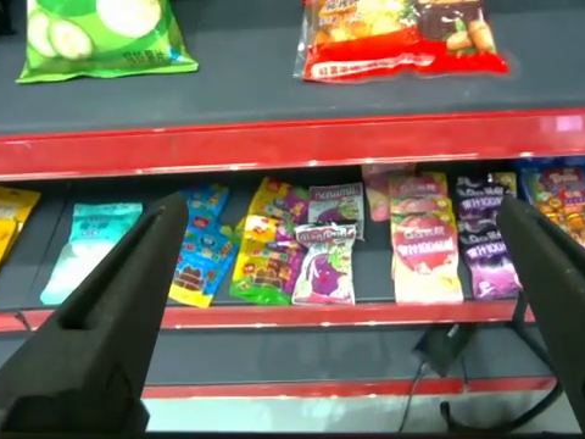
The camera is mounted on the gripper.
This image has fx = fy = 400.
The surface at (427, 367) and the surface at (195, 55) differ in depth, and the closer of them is the surface at (195, 55).
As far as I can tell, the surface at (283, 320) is 27.7 inches from the camera.
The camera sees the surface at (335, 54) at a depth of 13.9 inches.
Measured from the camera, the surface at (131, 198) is 33.2 inches away.
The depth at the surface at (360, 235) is 28.6 inches.
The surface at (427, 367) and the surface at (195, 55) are 34.8 inches apart.
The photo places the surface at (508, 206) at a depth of 4.6 inches.
